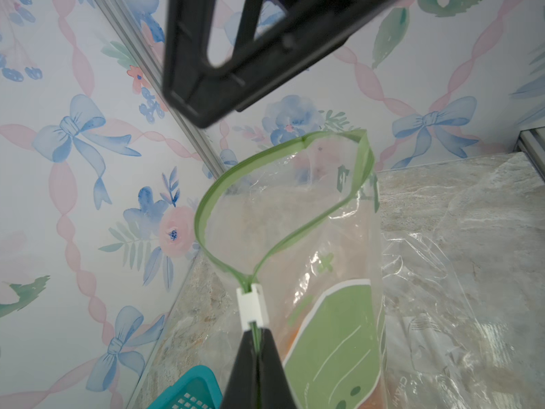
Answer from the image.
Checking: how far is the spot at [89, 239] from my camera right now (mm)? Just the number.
417
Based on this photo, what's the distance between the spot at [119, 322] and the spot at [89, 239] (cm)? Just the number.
17.2
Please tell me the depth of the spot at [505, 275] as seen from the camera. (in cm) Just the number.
35.7
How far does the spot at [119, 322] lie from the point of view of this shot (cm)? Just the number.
45.0
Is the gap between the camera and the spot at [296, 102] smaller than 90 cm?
Yes.
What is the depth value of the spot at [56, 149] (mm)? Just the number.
383
